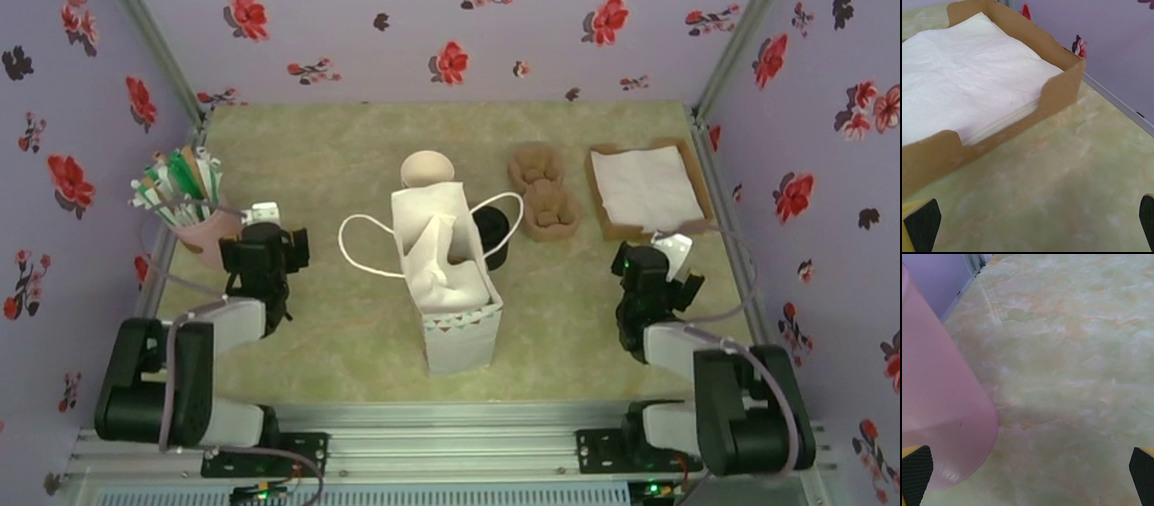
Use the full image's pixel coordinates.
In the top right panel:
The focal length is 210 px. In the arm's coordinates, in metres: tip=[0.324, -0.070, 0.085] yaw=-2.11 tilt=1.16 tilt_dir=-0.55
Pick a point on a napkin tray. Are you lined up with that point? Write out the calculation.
Napkin tray: pixel (1060, 89)
Where the gripper would land if it went straight down: (1036, 244)
Gap right in the image ≈ 0.024 m
Gap up in the image ≈ 0.129 m
Image right, in the arm's axes = (cos(yaw), sin(yaw)) = (cos(-2.11), sin(-2.11)) = (-0.513, -0.858)
Image up, in the arm's axes = (-sin(yaw), cos(yaw)) = (0.858, -0.513)
Move = gap right · image right + gap up · image up = 0.024 · (-0.513, -0.858) + 0.129 · (0.858, -0.513) = (0.098, -0.087) m
Target = tip + move = (0.324, -0.070) + (0.098, -0.087) = (0.422, -0.157) m
Length of the move = √(0.098² + (-0.087)²) = 0.131 m
Lined up (within 0.02 m)? 0.131 ≥ 0.02, so no
